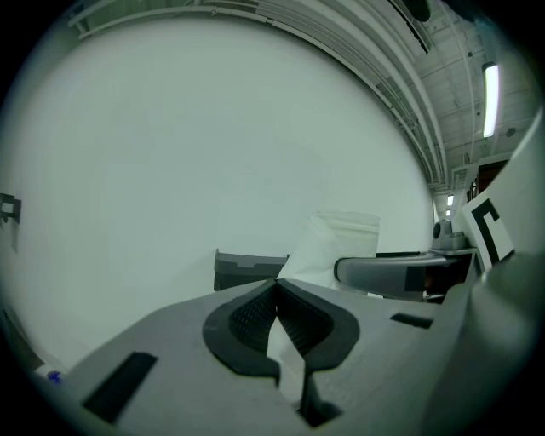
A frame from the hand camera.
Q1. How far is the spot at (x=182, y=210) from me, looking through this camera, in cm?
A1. 22.9 cm

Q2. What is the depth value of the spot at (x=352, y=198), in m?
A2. 0.420 m

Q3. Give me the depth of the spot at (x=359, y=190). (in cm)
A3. 44.3 cm

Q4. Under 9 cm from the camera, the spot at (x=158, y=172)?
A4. nope

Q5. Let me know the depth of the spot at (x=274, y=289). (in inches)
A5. 3.8 in

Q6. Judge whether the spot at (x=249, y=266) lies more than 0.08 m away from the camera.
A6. yep

